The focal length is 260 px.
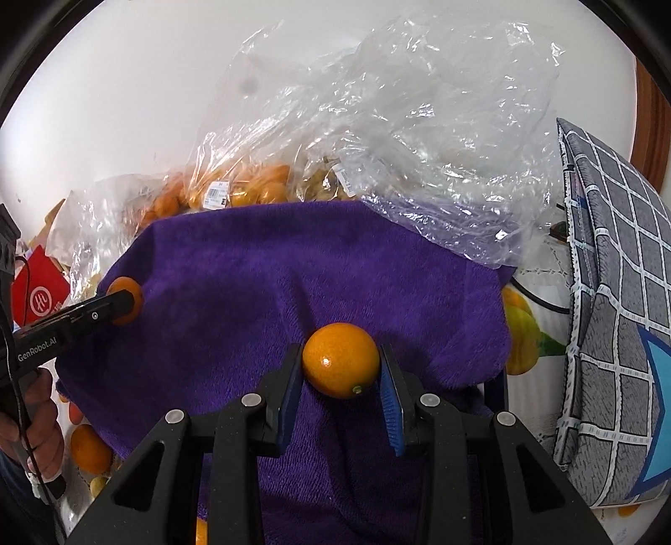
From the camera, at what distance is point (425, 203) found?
15.8cm

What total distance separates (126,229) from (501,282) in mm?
428

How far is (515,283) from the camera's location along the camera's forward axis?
6.03 inches

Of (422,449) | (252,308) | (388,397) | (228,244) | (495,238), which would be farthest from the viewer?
(228,244)

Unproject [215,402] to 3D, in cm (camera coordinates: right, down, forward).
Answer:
(-7.2, 6.8, 12.6)

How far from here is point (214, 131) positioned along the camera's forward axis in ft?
0.904

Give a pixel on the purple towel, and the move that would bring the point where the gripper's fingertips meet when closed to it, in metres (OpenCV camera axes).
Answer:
(252, 284), offset (-0.068, -0.037, 0.059)

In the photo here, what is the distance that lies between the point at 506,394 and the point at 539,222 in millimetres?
104

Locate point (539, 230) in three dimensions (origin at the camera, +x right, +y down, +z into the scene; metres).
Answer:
(0.118, -0.032, 0.117)

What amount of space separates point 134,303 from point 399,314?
0.194 meters

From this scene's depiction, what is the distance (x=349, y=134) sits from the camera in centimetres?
20.4

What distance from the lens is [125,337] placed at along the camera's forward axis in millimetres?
169

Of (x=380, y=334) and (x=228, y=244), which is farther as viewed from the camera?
(x=228, y=244)

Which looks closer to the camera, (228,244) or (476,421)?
(476,421)

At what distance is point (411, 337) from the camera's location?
0.449ft

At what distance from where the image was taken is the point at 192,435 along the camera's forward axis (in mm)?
60

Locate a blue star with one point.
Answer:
[659,412]

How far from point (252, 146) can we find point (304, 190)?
0.394 ft

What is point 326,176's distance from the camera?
0.218 m

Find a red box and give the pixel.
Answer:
[39,294]
